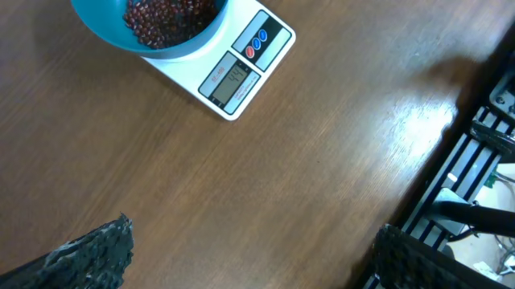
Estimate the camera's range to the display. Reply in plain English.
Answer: 34.4 cm, roughly.
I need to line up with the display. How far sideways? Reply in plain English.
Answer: Around 3.5 cm to the left.
